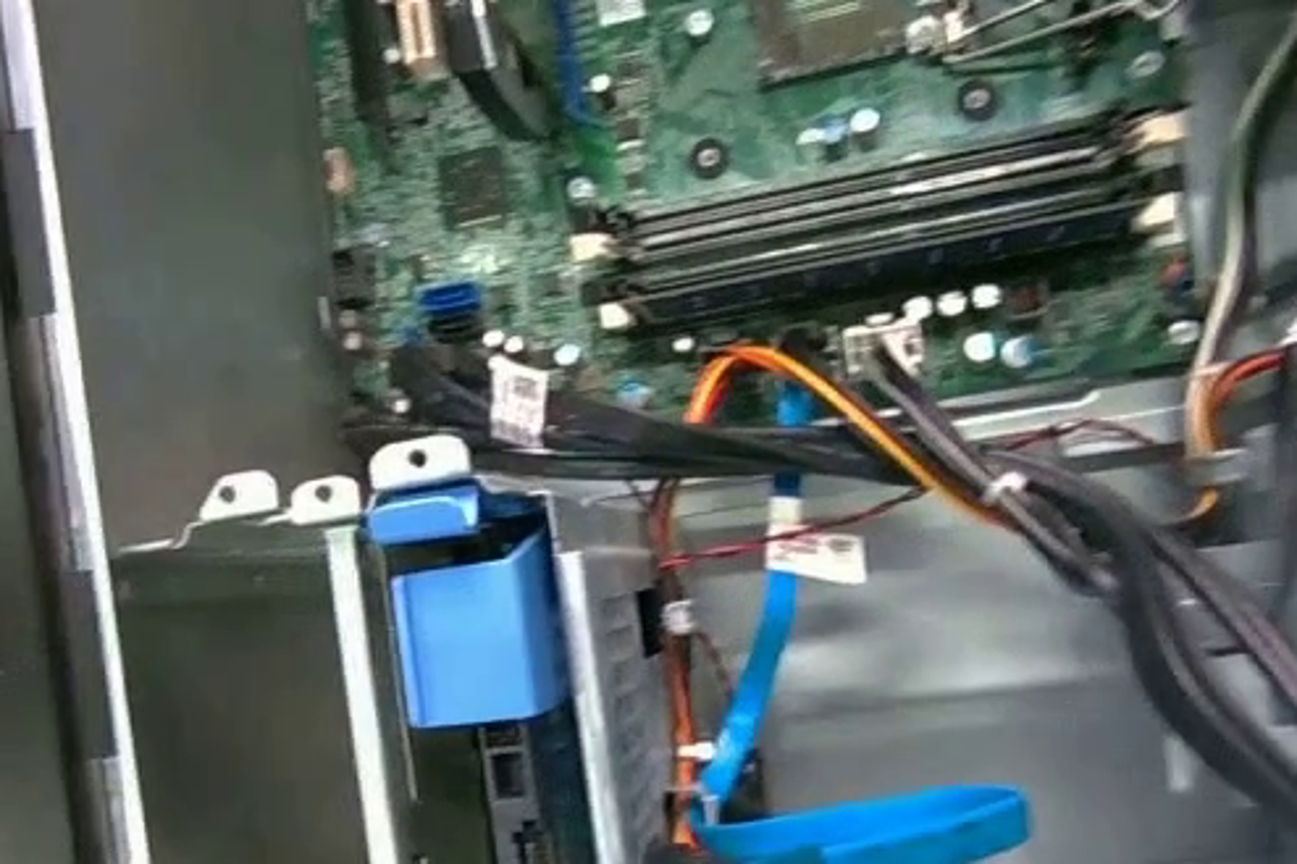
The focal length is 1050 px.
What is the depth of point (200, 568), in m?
0.230
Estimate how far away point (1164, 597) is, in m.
0.203
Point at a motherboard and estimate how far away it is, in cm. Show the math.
Pixel: (618, 156)
Edges: (326, 175), (1180, 175)
Span in pixels = 1180 − 326 = 854 px
Actual span ≈ 24.3 cm
Depth = focal length × actual span ÷ span in pixels = 1050 × 24.3 ÷ 854 = 29.9 cm
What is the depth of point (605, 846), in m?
0.181
